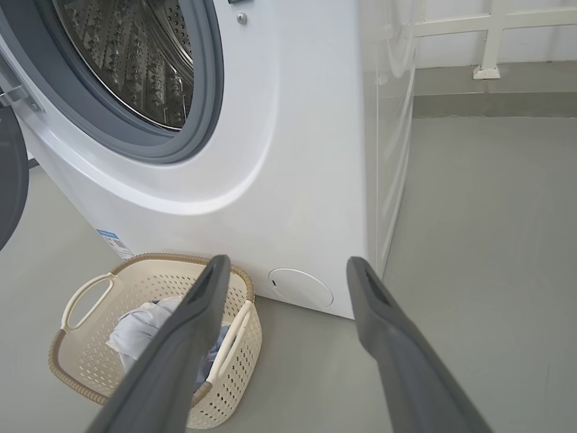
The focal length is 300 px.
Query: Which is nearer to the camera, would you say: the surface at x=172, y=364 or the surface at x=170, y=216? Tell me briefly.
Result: The surface at x=172, y=364 is closest.
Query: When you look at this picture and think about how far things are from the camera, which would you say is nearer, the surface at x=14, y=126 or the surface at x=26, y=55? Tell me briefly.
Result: The surface at x=26, y=55.
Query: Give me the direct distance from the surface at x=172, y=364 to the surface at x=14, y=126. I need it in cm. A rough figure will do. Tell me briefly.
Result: approx 52 centimetres
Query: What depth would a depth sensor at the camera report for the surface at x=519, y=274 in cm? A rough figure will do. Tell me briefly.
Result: It's roughly 47 centimetres from the lens.
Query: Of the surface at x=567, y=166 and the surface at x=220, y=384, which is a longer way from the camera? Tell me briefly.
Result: The more distant is the surface at x=567, y=166.
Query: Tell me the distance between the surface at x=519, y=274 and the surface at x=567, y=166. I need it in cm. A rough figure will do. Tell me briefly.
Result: My estimate is 35 centimetres.
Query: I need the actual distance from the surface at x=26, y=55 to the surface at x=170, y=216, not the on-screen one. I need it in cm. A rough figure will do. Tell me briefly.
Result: Estimated: 27 centimetres.
